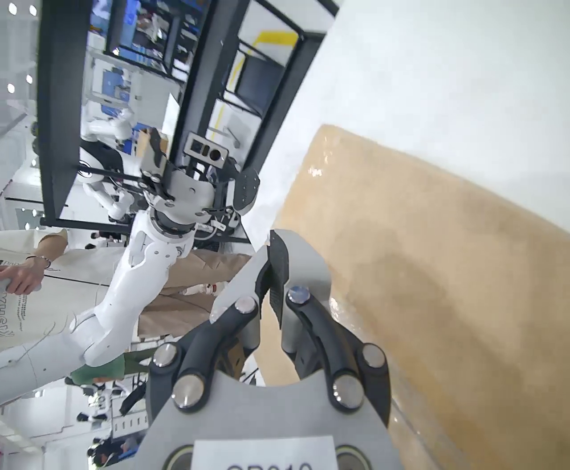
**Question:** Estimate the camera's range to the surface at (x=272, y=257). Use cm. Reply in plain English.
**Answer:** Along the camera's viewing axis, the surface at (x=272, y=257) is 10.8 cm out.

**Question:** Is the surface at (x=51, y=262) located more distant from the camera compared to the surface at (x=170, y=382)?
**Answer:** Yep.

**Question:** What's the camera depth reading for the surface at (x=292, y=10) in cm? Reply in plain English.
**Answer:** The surface at (x=292, y=10) lies at roughly 145.9 cm from the camera.

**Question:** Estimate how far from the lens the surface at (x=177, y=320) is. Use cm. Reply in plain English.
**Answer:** The distance from the camera to the surface at (x=177, y=320) is 82.8 cm.

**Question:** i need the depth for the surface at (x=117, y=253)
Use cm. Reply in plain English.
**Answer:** Relative to the camera, the surface at (x=117, y=253) sits at a depth of 78.2 cm.

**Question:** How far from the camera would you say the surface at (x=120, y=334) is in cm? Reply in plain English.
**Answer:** The camera sees the surface at (x=120, y=334) at a depth of 44.1 cm.

